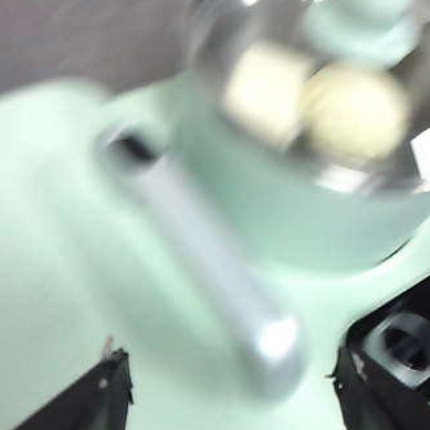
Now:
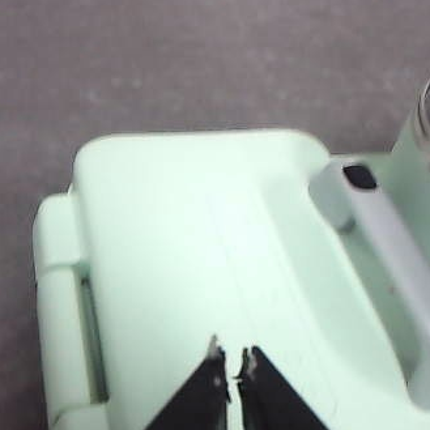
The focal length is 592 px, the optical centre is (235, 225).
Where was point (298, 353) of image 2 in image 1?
hidden
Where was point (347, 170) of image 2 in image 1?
[118, 144]
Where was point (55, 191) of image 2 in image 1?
out of view
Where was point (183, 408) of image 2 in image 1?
on the gripper
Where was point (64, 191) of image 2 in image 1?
out of view
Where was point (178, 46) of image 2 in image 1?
out of view
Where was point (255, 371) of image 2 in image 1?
on the gripper
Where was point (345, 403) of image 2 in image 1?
out of view
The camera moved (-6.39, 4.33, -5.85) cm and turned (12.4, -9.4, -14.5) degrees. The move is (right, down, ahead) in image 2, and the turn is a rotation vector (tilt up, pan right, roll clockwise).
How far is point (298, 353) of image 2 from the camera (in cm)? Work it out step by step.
In image 1: hidden, so can't triangulate
Depth ≈ 28.2 cm
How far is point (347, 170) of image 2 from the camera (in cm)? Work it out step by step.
In image 1: (118, 144)
Lens distortion: small
Without the rotation = (118, 144) rotated by (-12.4, 9.4, 14.5) degrees = (224, 258)
Parallax in x = 224 - 347 = -123 px
Pixels from centre = 224 - 235 = -11 px
Depth = (focal length · move right - pixels from centre · move ahead) / parallax = (592 · (-6.39) - (-11) · (-5.85)) / (-123) = (-3782.88 - 64.35) / (-123) = -3847.23 / (-123) = 31.3 cm
